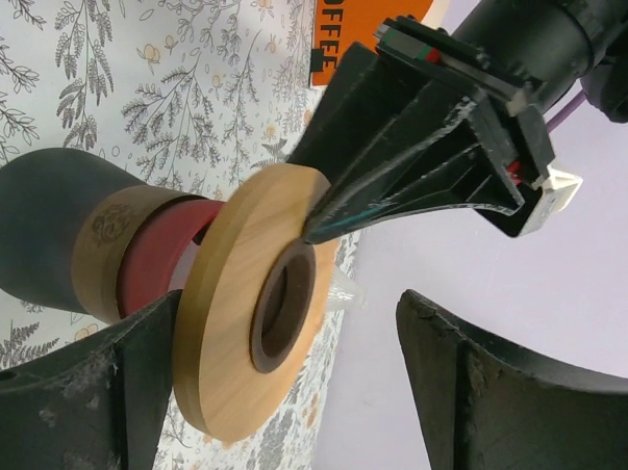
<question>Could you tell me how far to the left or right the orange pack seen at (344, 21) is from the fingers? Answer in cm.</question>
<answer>right 5.8</answer>
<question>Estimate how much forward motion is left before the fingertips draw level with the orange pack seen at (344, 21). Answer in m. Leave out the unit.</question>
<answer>0.368</answer>
